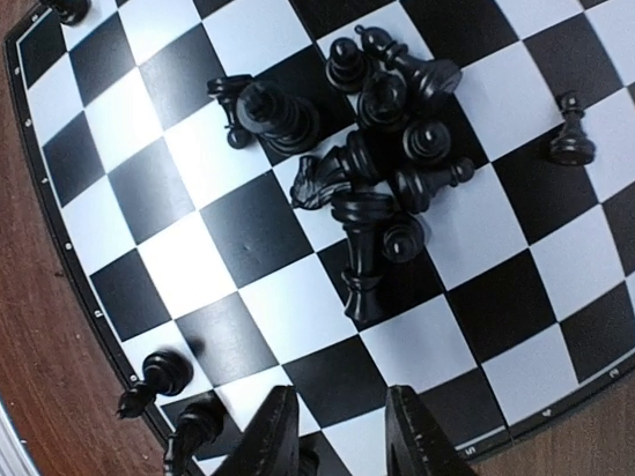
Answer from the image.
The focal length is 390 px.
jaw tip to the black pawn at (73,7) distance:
18.5 centimeters
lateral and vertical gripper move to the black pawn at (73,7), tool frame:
left by 11.7 centimeters, then up by 11.0 centimeters
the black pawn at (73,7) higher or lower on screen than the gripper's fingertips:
higher
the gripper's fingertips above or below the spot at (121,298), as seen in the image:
below
